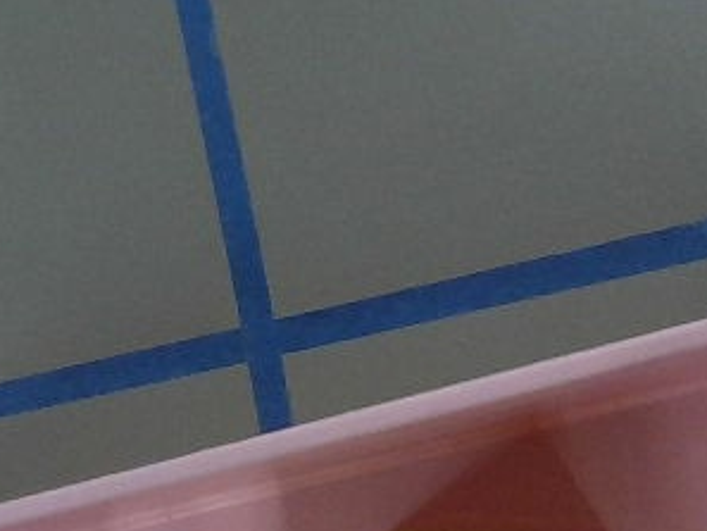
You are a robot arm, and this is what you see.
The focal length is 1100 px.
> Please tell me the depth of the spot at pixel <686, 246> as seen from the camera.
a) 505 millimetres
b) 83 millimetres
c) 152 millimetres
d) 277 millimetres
d)
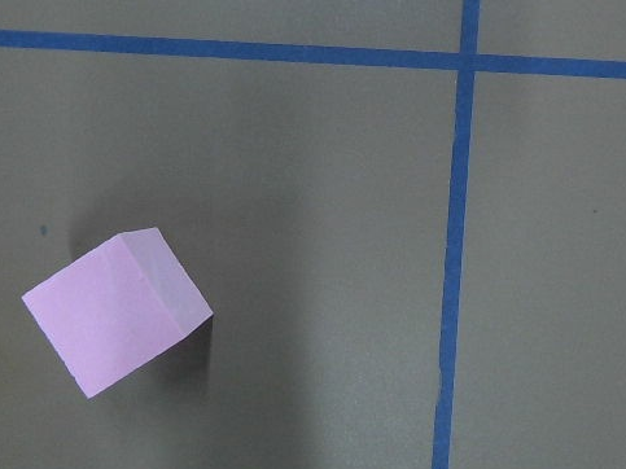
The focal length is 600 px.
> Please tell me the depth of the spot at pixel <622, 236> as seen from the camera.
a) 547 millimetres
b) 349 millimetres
b)
